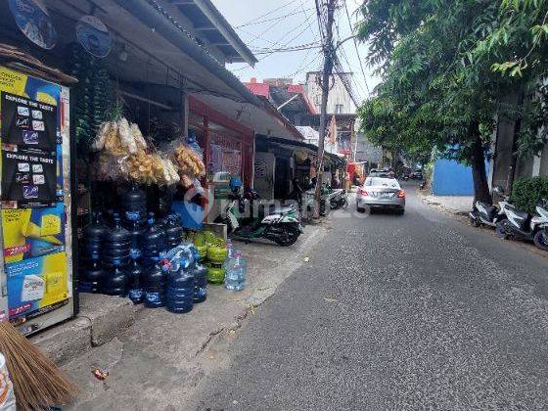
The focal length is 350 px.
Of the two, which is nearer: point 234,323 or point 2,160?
point 2,160

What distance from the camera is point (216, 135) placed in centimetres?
813

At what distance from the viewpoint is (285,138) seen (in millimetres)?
13130

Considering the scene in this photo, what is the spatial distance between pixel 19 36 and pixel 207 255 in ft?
10.1

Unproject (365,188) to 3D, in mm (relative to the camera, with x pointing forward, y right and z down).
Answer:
(13377, 3520, -659)

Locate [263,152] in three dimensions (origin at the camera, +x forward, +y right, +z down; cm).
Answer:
(1243, -37, -190)

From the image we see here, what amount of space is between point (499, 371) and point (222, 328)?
2444 millimetres

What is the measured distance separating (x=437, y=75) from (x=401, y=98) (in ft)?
8.25

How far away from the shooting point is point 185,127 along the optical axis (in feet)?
18.9

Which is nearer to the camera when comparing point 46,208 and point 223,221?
point 46,208

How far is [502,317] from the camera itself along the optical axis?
153 inches

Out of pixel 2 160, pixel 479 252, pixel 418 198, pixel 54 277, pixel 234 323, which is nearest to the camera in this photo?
pixel 2 160

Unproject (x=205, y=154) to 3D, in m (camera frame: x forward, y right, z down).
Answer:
(7.44, -1.45, -1.10)

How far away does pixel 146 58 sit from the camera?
14.6 feet

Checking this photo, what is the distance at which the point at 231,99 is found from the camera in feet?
20.2

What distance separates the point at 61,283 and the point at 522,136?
1001 cm

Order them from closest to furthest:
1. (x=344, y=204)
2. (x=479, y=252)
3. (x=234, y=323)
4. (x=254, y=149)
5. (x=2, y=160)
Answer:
(x=2, y=160) < (x=234, y=323) < (x=479, y=252) < (x=254, y=149) < (x=344, y=204)

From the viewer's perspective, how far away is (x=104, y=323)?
9.67ft

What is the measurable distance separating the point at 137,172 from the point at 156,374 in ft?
6.45

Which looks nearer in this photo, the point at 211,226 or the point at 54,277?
the point at 54,277

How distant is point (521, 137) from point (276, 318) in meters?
8.27

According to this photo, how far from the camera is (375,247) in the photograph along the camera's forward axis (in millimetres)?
7618

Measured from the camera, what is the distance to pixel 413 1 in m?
5.18
